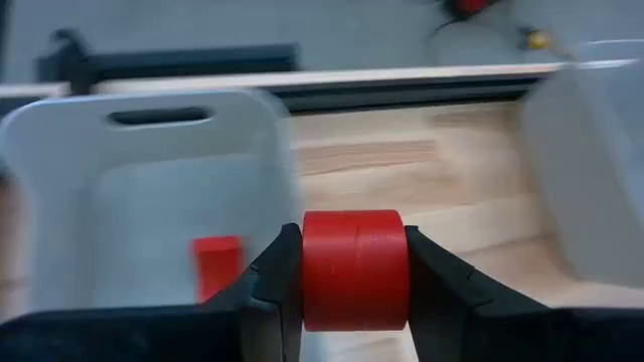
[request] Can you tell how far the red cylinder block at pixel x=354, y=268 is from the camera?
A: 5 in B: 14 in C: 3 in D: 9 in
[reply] C
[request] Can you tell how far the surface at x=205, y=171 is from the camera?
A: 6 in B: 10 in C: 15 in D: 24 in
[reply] B
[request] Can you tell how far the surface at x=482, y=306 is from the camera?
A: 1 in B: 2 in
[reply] B
